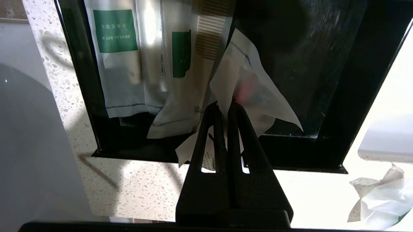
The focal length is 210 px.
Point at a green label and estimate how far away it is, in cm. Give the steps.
Position in the image: (115, 32)
Edge pixels: (96, 32), (134, 27)
Span in the image = √((134 − 96)² + (32 − 27)²) = 38 px
True span ≈ 2.6 cm
Depth = focal length × true span / span in the image = 210 × 2.6 / 38 = 14.4 cm
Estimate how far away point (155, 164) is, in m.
0.247
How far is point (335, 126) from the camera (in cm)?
17.9
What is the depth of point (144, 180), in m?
0.261
